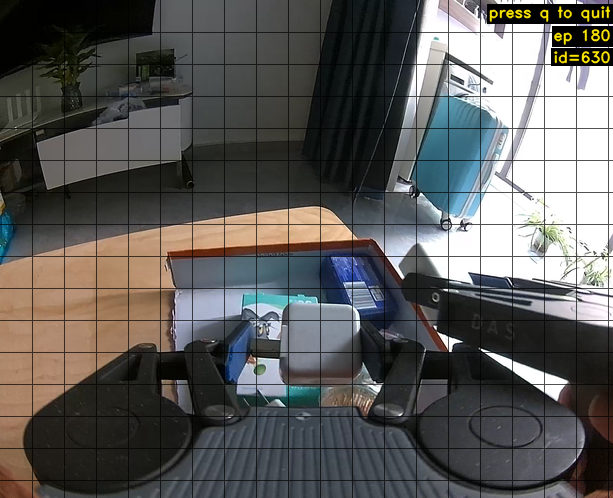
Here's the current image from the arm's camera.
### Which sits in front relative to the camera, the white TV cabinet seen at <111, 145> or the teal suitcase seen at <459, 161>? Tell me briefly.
The white TV cabinet is the nearer one.

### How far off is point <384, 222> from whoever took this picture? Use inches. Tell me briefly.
Looks like 45.9 inches.

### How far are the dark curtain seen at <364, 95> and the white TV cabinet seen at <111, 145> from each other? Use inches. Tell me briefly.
Roughly 38.8 inches in a straight line.

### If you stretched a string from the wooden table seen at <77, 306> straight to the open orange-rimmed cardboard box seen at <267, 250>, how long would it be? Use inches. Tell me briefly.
approx 8.6 inches

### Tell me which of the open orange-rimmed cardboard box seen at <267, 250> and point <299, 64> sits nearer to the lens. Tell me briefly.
The open orange-rimmed cardboard box seen at <267, 250>, it seems.

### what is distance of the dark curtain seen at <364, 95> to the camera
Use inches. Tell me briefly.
About 39.6 inches.

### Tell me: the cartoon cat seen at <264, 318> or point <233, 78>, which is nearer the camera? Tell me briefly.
That would be the cartoon cat seen at <264, 318>.

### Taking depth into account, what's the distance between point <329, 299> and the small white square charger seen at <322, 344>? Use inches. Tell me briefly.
Estimated: 6.5 inches.

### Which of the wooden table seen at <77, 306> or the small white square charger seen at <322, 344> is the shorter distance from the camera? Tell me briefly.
That's the small white square charger.

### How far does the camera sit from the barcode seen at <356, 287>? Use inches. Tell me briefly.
Roughly 10.5 inches.

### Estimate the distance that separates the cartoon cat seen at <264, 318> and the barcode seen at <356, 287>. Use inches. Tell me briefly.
roughly 3.6 inches

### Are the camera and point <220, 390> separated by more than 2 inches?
Yes.

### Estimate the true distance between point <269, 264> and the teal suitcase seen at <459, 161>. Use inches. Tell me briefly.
Somewhere around 45.0 inches.

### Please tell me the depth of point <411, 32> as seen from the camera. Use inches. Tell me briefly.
Roughly 30.7 inches.

